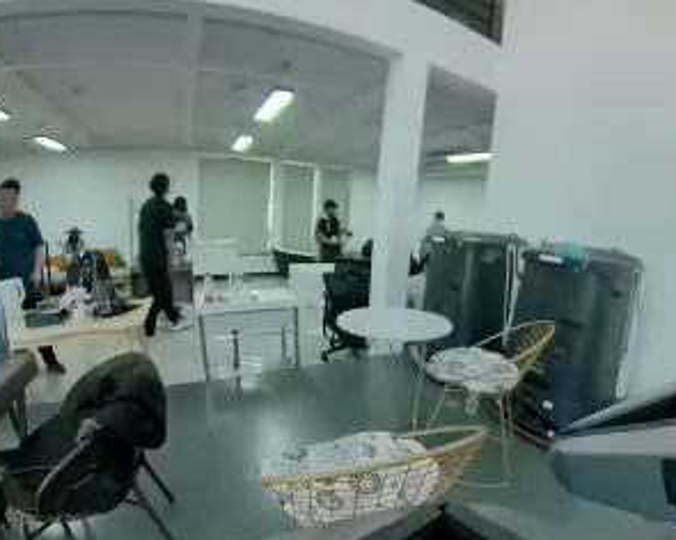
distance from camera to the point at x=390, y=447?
About 87.1 cm.
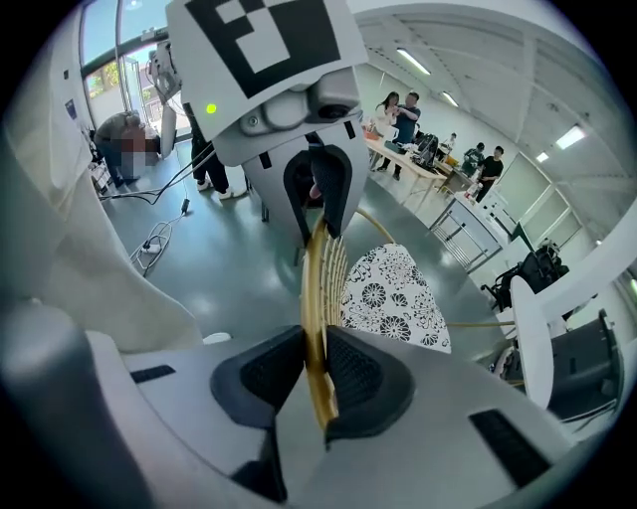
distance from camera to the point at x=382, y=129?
About 209.9 cm.
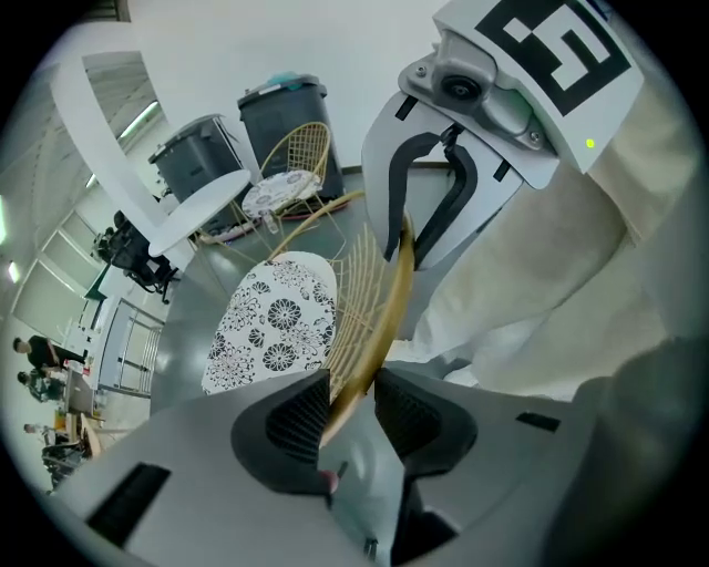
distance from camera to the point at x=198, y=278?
About 128.6 cm.
